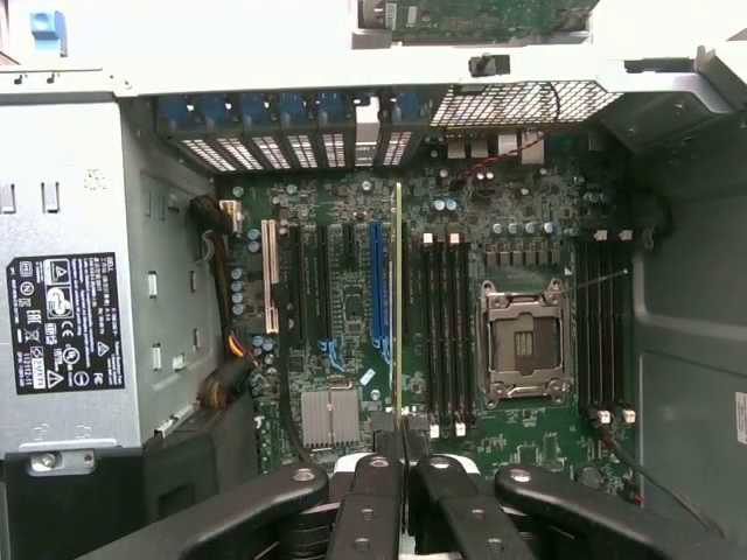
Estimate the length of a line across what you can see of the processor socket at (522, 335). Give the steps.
Physical span ≈ 8.3 cm
Edges: (520, 293), (526, 397)
Span in the image = √((526 - 520)² + (397 - 293)²) = 104 px
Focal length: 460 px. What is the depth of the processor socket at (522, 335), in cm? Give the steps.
Distance = focal length × physical span / span in the image = 460 × 8.3 / 104 = 36.7 cm
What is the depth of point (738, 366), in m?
0.27
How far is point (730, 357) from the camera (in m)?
0.28
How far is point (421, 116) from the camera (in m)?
0.25
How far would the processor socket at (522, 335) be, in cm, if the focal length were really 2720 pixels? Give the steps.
Distance = focal length × physical span / span in the image = 2720 × 8.3 / 104 = 217.1 cm
